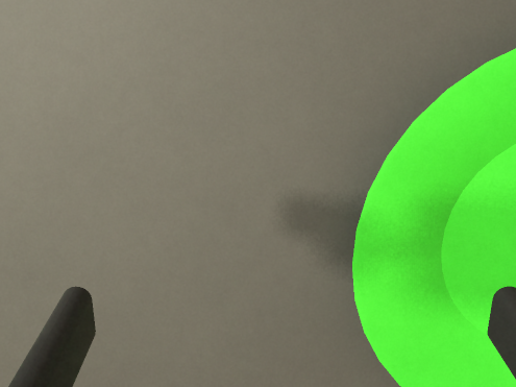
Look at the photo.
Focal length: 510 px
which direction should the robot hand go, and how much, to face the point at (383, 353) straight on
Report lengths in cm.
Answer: right by 5.2, down by 8.4
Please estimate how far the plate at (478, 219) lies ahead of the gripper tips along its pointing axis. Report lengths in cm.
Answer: 9.6
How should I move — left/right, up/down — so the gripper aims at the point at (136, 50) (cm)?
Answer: left by 6.1, up by 5.8
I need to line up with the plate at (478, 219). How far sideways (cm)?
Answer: right by 9.4
